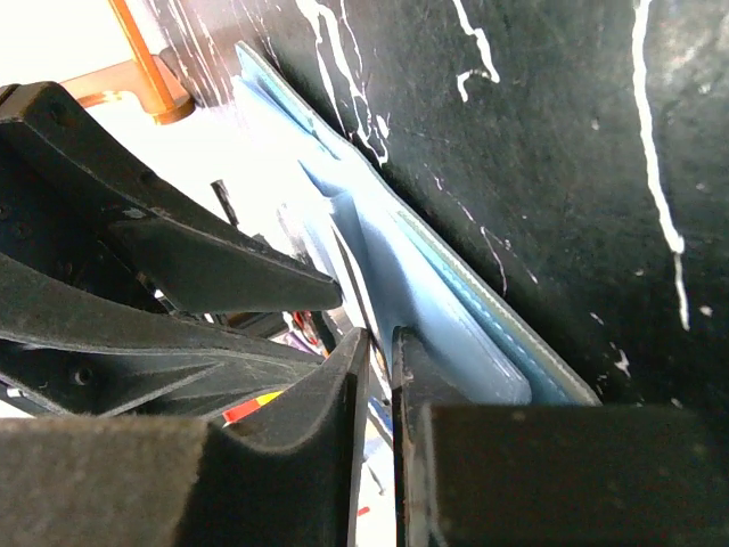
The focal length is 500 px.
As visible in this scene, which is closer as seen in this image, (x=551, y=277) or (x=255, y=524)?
(x=255, y=524)

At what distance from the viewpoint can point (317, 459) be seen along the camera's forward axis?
60 millimetres

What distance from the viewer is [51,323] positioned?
5.43 inches

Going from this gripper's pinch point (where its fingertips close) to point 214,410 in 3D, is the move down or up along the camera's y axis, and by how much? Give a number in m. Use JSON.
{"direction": "down", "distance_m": 0.032}

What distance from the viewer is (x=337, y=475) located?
7.9 cm

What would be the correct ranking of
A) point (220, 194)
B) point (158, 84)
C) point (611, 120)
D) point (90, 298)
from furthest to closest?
point (220, 194) → point (158, 84) → point (90, 298) → point (611, 120)

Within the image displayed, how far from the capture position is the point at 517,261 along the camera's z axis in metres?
0.081

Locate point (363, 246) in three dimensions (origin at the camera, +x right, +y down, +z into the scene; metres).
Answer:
(0.000, -0.007, 0.140)

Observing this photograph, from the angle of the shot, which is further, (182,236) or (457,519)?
(182,236)

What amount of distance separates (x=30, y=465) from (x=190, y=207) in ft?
0.524

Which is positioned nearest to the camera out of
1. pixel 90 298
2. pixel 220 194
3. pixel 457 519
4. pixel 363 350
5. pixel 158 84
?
pixel 457 519

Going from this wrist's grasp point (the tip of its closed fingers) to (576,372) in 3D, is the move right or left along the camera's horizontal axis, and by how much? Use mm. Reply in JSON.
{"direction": "right", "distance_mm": 31}

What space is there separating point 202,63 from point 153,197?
5.96 inches

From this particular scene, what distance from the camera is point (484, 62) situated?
0.213ft

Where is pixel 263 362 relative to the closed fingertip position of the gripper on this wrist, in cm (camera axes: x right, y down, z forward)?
(-3.8, 1.1, 2.1)

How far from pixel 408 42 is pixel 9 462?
75mm

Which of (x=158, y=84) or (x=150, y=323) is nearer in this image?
(x=150, y=323)

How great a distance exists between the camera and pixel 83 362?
16.7 centimetres

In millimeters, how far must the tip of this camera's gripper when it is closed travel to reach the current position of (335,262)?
43

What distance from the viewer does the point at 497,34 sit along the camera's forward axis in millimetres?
60

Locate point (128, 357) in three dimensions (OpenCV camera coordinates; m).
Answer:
(-0.077, 0.028, 0.169)

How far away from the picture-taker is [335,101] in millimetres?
125

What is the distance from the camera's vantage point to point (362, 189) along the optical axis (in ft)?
0.408

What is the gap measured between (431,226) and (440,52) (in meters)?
0.041

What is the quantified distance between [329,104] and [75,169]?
89 mm

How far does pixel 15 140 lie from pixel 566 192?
0.166 metres

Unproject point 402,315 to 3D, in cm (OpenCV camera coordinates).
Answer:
(1.1, 1.1, 13.4)
